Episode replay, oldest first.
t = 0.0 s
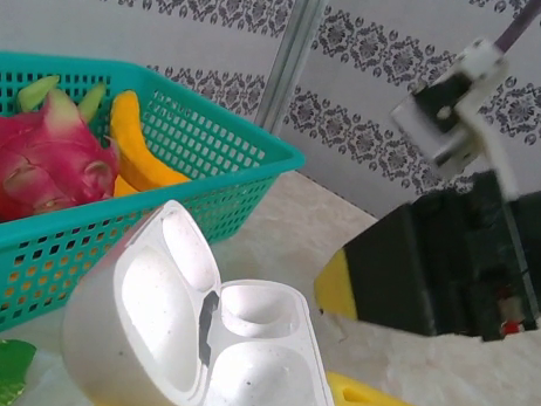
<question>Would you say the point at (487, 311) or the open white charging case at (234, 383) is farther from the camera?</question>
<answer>The point at (487, 311).</answer>
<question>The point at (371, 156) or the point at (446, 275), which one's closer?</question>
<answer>The point at (446, 275).</answer>
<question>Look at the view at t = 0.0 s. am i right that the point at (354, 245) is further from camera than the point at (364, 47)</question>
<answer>No.</answer>
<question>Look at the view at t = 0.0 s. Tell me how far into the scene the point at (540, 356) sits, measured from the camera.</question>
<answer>19.2 inches.</answer>
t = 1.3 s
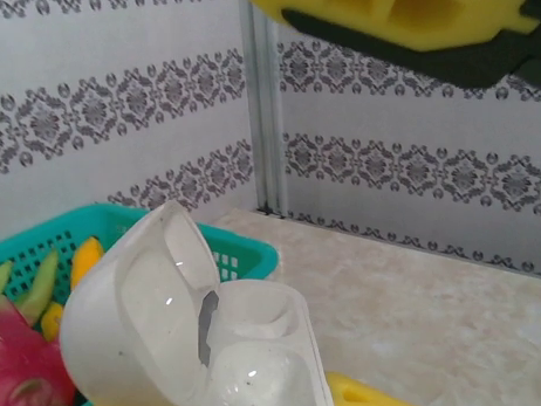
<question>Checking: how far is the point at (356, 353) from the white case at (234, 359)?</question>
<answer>14.6 inches.</answer>
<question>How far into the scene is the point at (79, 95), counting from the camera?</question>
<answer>19.1 inches.</answer>
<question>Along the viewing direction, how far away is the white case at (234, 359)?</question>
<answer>2.7 inches.</answer>
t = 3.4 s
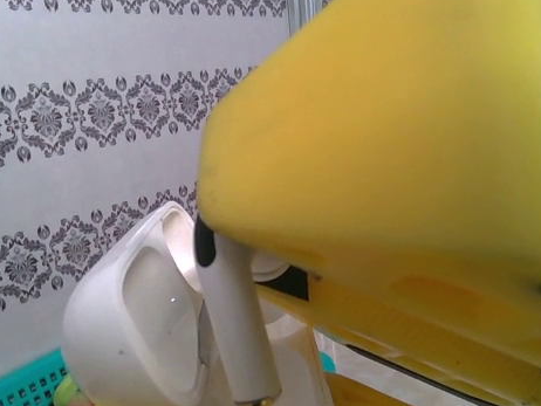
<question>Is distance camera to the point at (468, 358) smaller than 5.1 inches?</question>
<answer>Yes.</answer>
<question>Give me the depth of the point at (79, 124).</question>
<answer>18.5 inches.</answer>
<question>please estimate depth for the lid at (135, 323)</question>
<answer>2.0 inches.</answer>
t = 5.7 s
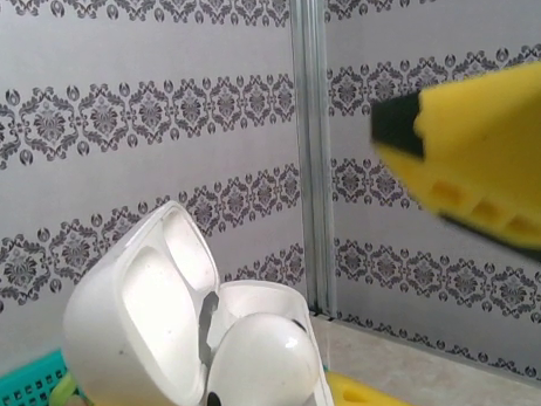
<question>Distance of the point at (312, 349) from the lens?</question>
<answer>2.4 inches.</answer>
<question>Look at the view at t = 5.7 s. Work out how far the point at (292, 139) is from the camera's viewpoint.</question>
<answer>28.5 inches.</answer>
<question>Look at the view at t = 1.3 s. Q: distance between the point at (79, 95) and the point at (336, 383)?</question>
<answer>19.0 inches.</answer>
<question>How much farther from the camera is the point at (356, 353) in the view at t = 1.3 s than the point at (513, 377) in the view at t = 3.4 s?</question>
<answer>13.4 inches.</answer>
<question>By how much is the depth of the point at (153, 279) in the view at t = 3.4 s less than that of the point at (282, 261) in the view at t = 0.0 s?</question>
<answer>16.3 inches.</answer>
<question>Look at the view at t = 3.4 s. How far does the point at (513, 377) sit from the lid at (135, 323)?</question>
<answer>2.3 inches.</answer>
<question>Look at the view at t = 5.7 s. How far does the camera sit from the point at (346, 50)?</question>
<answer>26.8 inches.</answer>
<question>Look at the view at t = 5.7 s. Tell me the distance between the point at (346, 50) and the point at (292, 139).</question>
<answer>5.9 inches.</answer>
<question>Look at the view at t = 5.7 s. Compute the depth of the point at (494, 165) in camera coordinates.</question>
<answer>5.1 inches.</answer>
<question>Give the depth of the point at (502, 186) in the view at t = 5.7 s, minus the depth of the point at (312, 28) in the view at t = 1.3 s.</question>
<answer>1.7 inches.</answer>
